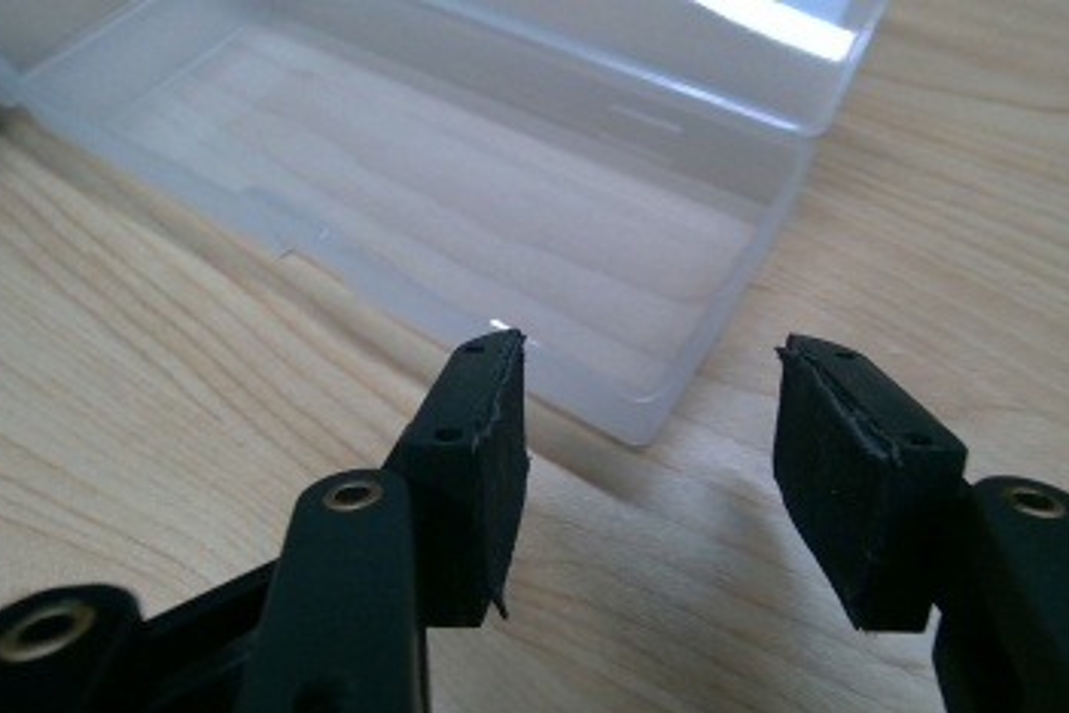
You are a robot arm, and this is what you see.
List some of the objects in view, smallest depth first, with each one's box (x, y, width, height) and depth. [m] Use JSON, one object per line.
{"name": "black plastic part", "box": [384, 329, 146, 299], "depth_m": 0.083}
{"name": "black plastic part", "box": [774, 335, 194, 296], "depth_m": 0.086}

